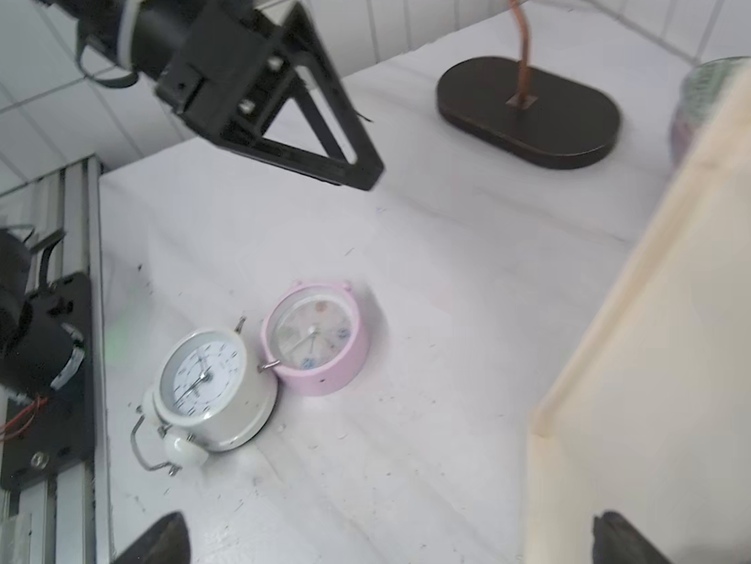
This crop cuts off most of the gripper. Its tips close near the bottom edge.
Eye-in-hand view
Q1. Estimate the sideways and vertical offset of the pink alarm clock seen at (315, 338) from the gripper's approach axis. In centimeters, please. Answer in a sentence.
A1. Aligning the claw with the pink alarm clock seen at (315, 338) in the gripper's frame takes 6.7 centimeters to the left and 12.2 centimeters down.

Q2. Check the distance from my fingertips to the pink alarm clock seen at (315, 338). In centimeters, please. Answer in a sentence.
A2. The gap from the gripper tips to the pink alarm clock seen at (315, 338) is around 28.8 centimeters.

